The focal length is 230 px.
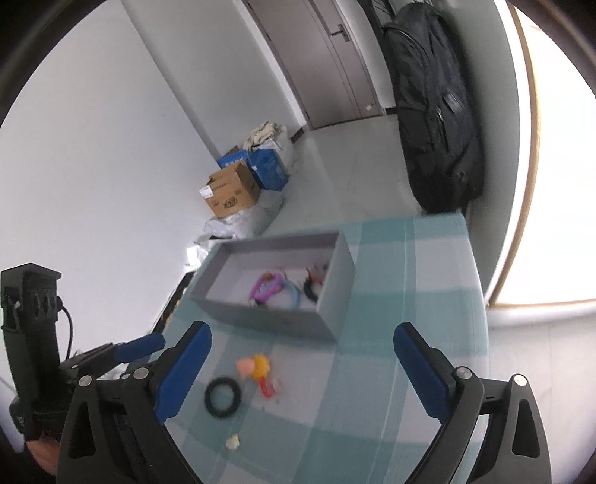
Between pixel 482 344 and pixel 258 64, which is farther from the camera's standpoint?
pixel 258 64

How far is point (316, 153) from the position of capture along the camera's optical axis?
5.596ft

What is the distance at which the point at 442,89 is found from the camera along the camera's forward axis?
0.235 metres

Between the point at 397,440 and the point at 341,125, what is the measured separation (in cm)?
245.9

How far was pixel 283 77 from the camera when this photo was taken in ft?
5.935

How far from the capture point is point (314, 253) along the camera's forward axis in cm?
26.5

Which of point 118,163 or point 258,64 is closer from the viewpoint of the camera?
point 118,163

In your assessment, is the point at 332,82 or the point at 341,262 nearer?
the point at 341,262

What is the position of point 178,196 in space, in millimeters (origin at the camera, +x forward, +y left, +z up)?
(1058, 666, 330)

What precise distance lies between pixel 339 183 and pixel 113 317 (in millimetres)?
1358

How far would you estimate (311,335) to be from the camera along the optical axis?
21.1cm

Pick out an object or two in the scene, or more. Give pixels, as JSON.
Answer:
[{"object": "black bracelet", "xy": [222, 396]}]

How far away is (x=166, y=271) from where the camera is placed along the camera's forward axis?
101.2 centimetres

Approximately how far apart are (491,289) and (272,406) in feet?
1.475

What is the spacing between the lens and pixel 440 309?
0.608 feet

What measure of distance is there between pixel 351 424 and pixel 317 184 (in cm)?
131.8

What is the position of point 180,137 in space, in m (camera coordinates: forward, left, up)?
(1.017, 0.692, 0.673)

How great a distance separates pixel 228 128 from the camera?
135.9 cm
